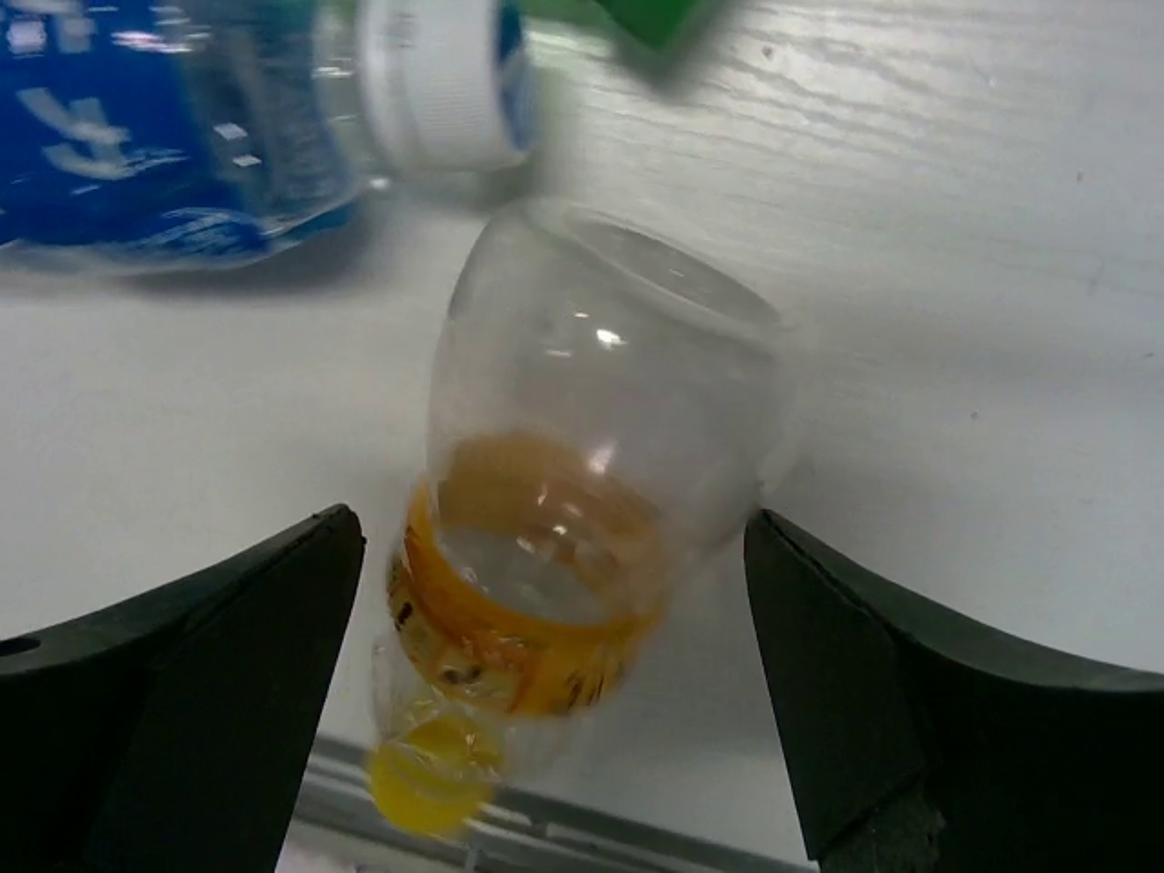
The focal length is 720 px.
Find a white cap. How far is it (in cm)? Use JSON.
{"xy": [446, 90], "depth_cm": 11.1}
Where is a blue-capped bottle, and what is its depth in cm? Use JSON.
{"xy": [188, 135], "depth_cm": 10.7}
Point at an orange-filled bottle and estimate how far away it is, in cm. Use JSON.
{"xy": [615, 404], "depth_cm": 14.8}
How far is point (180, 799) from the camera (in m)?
0.084
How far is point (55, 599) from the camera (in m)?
0.211
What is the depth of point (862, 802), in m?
0.089
